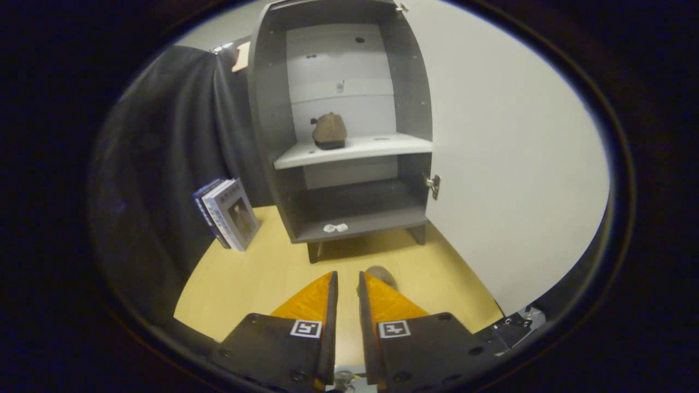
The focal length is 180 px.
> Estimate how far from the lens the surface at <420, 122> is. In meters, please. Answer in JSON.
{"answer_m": 0.386}
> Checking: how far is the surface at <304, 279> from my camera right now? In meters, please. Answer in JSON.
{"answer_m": 0.413}
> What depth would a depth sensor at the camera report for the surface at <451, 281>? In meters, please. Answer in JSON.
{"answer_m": 0.363}
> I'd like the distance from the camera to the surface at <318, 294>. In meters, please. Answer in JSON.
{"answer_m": 0.104}
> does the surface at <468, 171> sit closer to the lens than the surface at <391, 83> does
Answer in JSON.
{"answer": true}
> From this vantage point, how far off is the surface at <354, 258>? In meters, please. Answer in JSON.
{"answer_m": 0.472}
